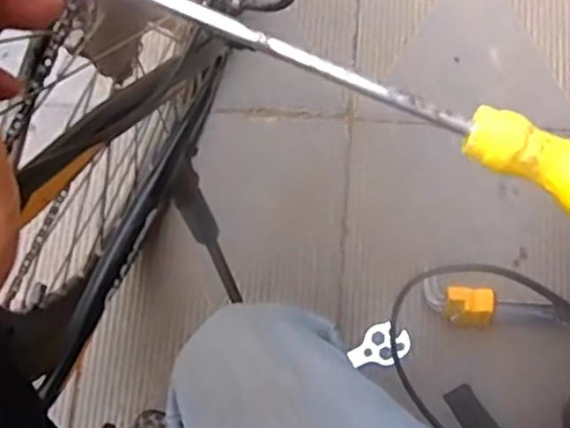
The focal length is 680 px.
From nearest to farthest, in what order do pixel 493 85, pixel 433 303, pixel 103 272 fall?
pixel 103 272 < pixel 433 303 < pixel 493 85

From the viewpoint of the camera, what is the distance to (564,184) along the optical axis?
0.19 meters

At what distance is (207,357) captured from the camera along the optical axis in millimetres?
567

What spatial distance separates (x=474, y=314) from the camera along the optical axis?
0.73 metres

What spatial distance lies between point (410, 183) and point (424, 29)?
207 mm

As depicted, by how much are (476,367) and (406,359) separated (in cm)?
7.8

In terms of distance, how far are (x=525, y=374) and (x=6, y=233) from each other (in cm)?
65.6

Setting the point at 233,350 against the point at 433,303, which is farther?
the point at 433,303

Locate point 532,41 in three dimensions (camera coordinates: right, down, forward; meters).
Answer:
(0.315, -0.219, 0.843)

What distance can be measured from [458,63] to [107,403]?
580 mm

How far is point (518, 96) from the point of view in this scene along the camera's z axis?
835 millimetres

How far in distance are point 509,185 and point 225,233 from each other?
1.119 ft

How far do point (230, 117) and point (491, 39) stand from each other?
0.35m

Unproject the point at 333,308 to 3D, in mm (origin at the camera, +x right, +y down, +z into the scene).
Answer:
(56, 109, 783)

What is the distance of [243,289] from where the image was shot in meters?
0.79

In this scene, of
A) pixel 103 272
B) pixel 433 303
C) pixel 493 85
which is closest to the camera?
pixel 103 272

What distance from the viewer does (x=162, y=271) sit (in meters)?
0.82

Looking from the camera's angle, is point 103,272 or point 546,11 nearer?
point 103,272

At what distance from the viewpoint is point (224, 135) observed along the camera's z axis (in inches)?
33.25

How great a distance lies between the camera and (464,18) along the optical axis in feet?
2.82

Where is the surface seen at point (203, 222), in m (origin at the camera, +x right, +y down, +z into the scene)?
(-0.075, 0.008, 0.648)

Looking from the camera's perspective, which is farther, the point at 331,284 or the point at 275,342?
the point at 331,284

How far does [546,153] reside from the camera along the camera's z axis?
187 millimetres
